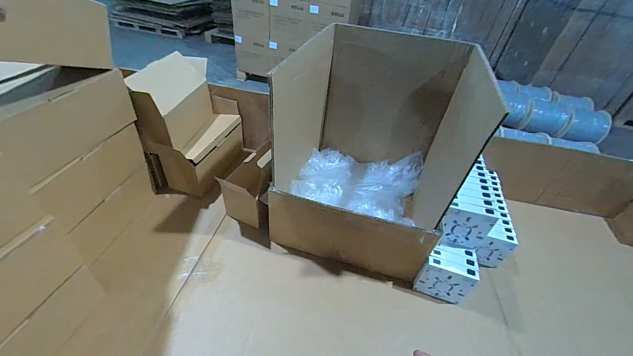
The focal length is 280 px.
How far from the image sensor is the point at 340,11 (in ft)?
7.510

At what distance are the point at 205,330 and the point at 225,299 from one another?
2.23 inches

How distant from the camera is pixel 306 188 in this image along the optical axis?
62.0cm

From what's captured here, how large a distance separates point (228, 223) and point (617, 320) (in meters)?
0.931

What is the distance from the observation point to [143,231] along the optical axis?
1.857 feet

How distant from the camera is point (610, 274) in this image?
0.554 meters

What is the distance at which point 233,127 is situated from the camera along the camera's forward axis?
0.714 meters

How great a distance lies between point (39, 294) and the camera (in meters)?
0.359

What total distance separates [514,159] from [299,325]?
85.1 centimetres

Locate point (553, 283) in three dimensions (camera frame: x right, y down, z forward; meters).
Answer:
(0.654, 0.292, 0.764)

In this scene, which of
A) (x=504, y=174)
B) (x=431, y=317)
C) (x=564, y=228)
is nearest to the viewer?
(x=431, y=317)

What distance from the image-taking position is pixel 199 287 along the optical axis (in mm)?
497

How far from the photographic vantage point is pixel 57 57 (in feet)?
1.365

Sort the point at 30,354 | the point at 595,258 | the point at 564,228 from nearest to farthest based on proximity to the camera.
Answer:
the point at 30,354, the point at 595,258, the point at 564,228

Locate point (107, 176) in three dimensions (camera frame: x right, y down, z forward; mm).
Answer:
(-370, -3, 490)

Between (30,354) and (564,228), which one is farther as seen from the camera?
(564,228)

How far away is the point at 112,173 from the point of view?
49.9 cm

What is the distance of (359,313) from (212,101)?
0.619 meters

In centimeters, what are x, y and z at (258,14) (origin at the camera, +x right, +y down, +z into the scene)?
(-51.2, -145.7, 245.6)

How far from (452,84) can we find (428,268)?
371mm

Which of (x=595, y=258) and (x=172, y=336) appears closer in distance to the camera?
(x=172, y=336)

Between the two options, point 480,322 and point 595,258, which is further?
point 595,258

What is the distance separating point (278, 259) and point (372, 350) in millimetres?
226
